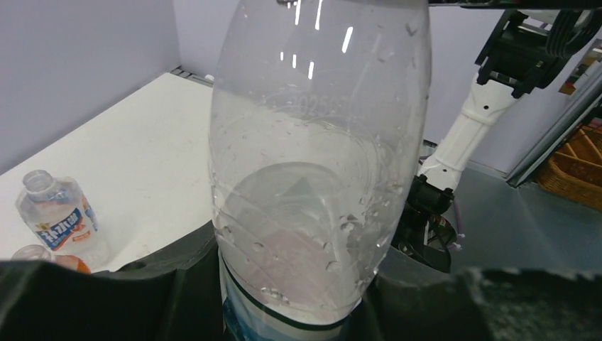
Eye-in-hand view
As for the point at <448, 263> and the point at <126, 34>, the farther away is the point at <126, 34>.
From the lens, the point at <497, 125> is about 74.5 centimetres away.
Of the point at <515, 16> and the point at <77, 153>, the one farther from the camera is the point at <77, 153>.
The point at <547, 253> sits 64.9 centimetres from the camera.
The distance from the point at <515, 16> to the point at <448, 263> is 42.5 centimetres.
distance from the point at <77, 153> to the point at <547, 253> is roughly 103.1 centimetres
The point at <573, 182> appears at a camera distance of 74.5 centimetres.
